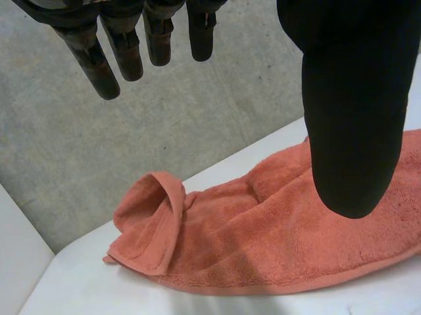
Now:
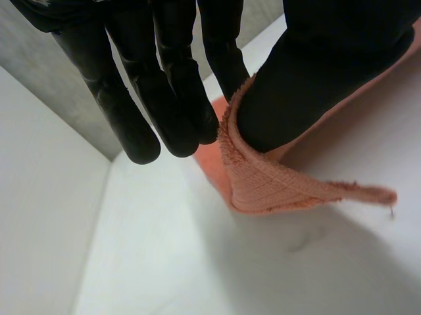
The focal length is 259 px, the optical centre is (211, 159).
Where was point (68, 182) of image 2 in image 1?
out of view
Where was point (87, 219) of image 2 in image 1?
out of view
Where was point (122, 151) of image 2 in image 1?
[70, 243]
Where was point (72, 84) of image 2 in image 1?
[39, 167]
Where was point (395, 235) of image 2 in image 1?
out of view
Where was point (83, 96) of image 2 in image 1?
[46, 181]
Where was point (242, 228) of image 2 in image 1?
out of view
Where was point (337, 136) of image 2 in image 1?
out of view
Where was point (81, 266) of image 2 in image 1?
out of view
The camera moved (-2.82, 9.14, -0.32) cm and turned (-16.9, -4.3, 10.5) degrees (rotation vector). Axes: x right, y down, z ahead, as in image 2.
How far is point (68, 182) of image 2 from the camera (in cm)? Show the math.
In image 1: out of view, so can't triangulate
Depth by eye ≈ 47.9 cm
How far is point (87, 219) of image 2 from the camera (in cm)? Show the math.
In image 1: out of view, so can't triangulate
Depth by eye ≈ 44.0 cm
